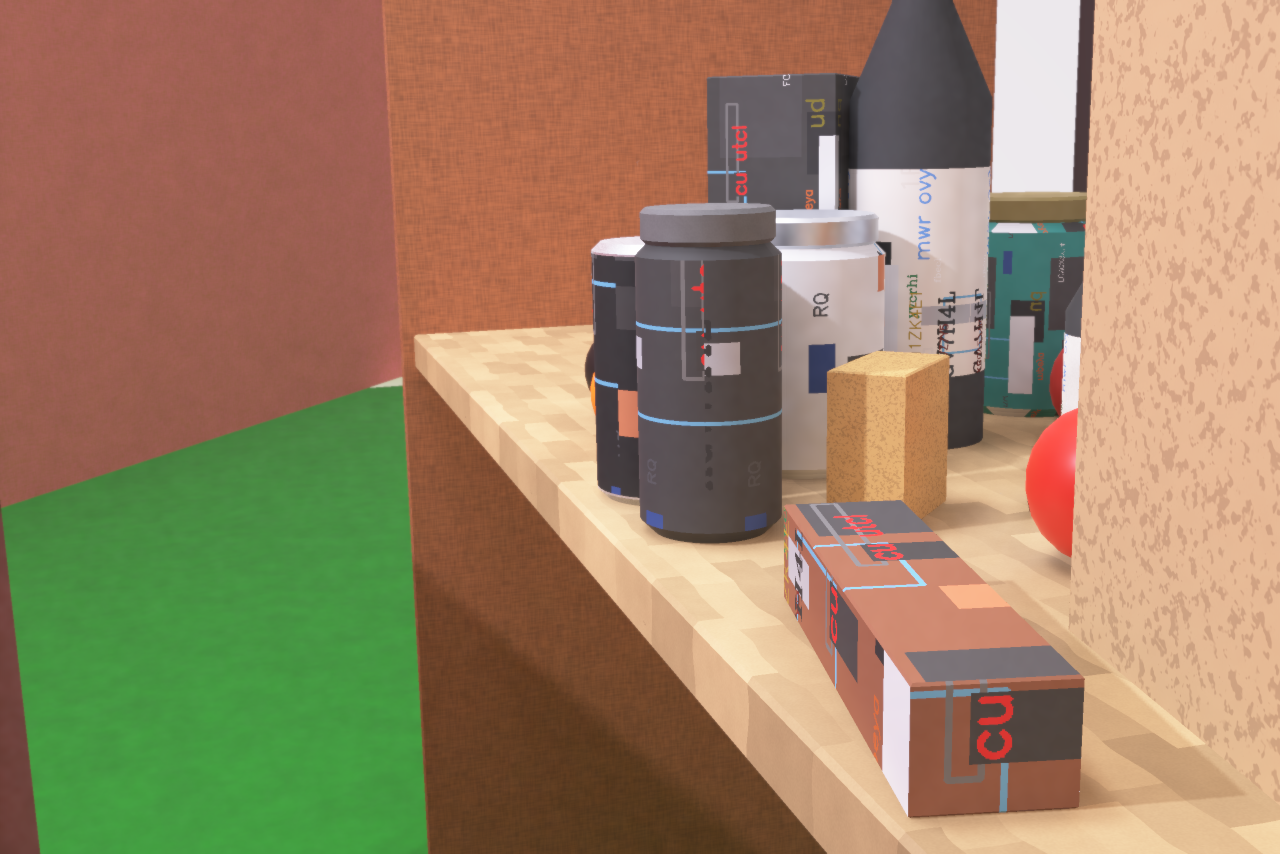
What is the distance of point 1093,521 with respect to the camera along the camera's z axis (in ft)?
1.559

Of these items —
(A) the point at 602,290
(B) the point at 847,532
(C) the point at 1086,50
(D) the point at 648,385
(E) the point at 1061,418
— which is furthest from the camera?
(C) the point at 1086,50

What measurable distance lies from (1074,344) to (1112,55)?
28.9 cm

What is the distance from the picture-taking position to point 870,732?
40.4cm

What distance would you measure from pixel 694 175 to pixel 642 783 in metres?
0.591

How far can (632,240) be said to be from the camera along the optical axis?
679 millimetres

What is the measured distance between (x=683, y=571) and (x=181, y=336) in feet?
12.527

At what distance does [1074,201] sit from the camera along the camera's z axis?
0.835m

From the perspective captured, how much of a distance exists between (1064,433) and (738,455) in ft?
0.431

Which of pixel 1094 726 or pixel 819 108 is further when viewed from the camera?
pixel 819 108

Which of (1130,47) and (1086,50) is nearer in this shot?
(1130,47)

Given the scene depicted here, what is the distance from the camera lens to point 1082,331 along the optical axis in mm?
477

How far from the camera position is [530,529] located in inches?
52.49

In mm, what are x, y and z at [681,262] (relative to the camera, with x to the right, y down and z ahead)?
(17, -67, 585)

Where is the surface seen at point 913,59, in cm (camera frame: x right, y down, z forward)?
(14.2, -19.1, 74.7)

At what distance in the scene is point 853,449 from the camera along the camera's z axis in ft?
2.044

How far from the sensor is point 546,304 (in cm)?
129.7

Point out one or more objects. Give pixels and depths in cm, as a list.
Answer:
- jar (709, 371): 59.1 cm
